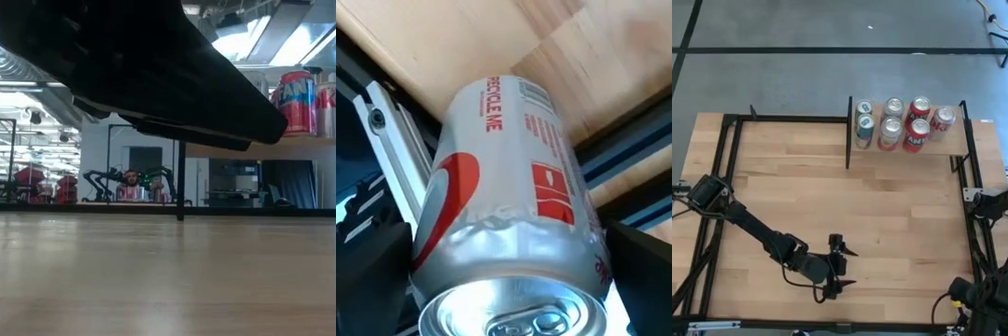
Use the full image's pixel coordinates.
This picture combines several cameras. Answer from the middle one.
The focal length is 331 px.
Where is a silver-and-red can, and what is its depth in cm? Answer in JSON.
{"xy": [505, 210], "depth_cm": 8.5}
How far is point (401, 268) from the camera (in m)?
0.084
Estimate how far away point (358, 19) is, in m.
0.159
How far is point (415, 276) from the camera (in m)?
0.090
